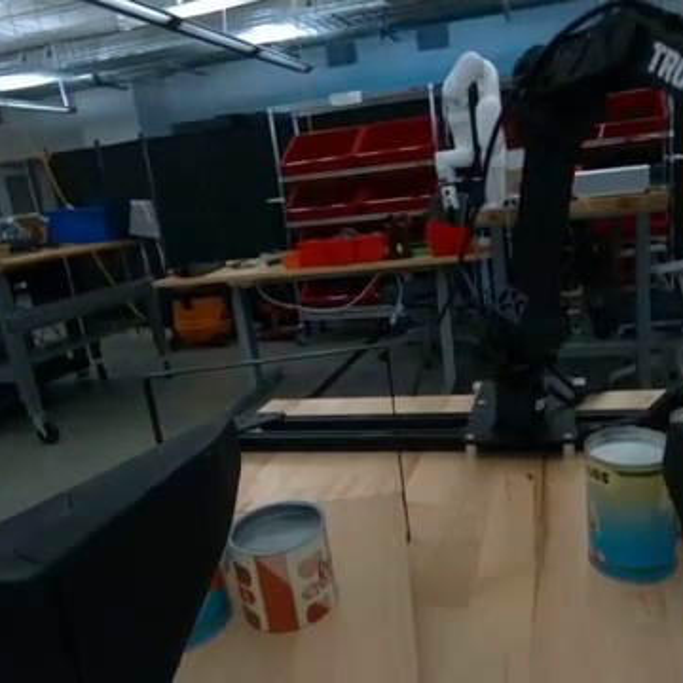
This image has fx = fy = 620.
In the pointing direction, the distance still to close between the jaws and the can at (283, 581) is 21 centimeters.
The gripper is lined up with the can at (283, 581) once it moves 9 centimeters left and 21 centimeters down.
